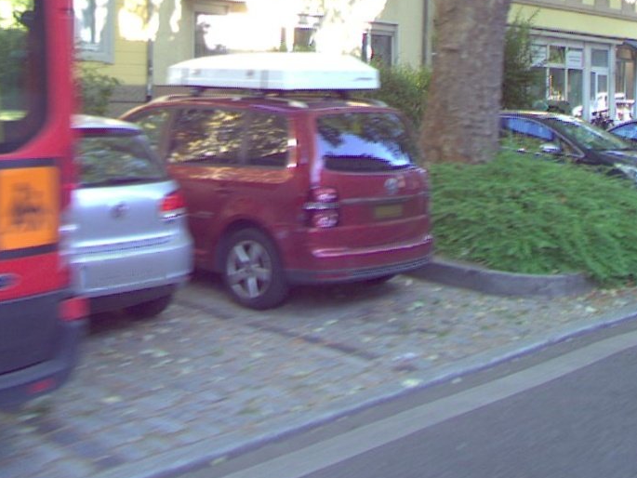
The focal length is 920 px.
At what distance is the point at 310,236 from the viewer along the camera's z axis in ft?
23.2

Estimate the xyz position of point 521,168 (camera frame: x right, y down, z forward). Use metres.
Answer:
(2.08, -0.72, 9.96)

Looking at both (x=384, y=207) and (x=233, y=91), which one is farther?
(x=233, y=91)

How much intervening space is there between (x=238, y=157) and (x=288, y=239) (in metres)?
0.88

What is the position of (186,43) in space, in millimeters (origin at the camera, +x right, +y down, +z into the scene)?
(-3045, -4346, 20962)

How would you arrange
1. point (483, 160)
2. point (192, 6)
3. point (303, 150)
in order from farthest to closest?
point (192, 6) > point (483, 160) > point (303, 150)

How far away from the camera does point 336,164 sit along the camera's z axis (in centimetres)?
709

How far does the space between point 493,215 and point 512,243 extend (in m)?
0.42

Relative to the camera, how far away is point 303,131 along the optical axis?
23.4ft

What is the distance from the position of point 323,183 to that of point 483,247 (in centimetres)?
256

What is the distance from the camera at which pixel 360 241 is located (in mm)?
7257

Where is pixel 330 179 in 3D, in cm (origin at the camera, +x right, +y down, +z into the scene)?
(9, -43, 705)

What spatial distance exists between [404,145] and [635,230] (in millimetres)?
2642

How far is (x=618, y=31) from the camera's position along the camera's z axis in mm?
38014

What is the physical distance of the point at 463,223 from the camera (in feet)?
30.4

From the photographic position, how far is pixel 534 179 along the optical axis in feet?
32.1

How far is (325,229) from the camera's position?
7.07m

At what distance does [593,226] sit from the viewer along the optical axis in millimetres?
9049

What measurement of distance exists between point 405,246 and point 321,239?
0.79 metres

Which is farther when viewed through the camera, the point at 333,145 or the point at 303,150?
the point at 333,145

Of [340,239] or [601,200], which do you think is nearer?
[340,239]

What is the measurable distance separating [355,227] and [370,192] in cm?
29

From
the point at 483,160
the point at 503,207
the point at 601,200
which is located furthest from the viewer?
the point at 483,160
